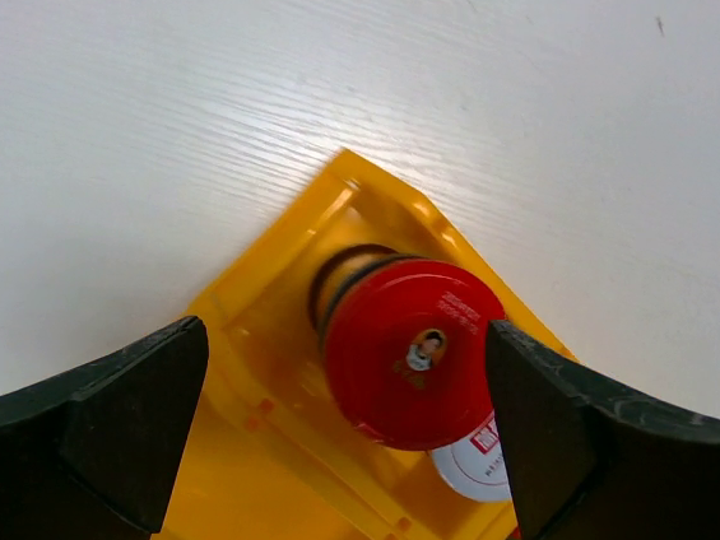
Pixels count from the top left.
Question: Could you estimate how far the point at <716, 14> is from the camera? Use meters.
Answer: 0.319 m

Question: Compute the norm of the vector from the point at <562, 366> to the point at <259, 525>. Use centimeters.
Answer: 25.9 cm

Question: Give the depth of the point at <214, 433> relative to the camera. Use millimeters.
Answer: 290 mm

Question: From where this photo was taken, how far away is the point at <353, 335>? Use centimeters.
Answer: 16.1 cm

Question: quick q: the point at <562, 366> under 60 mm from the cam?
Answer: no

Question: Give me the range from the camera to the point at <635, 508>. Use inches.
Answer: 2.6 in

